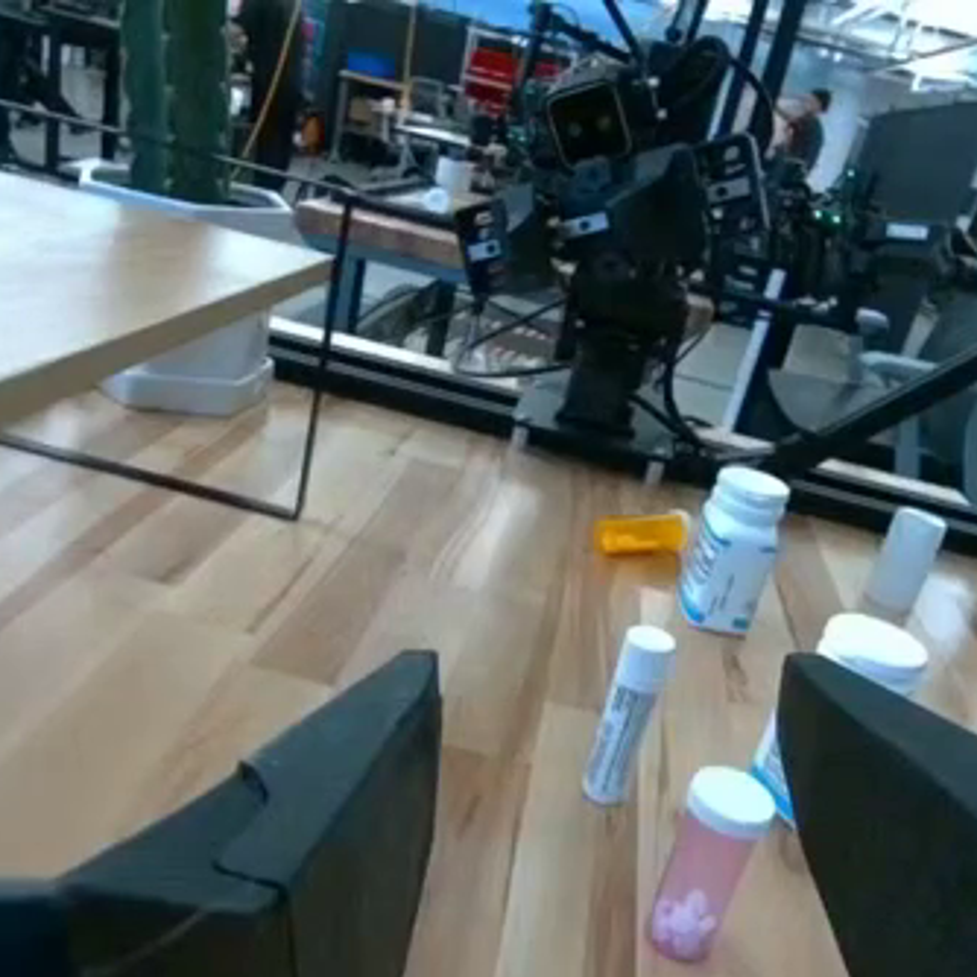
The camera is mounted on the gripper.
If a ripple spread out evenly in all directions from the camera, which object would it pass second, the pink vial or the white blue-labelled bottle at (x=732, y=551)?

the white blue-labelled bottle

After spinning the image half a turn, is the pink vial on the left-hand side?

yes

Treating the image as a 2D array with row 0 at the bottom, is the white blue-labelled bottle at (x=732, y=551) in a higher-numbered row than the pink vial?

yes

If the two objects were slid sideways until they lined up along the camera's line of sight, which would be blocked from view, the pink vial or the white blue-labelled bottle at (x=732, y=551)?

the white blue-labelled bottle

